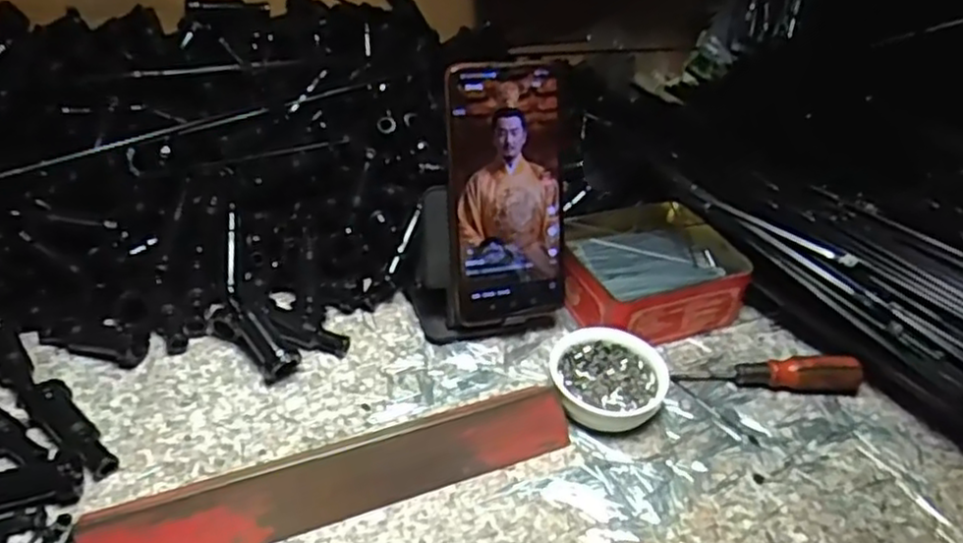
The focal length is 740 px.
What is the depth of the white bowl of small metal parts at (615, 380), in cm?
46.5
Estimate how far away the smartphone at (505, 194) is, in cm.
47.9
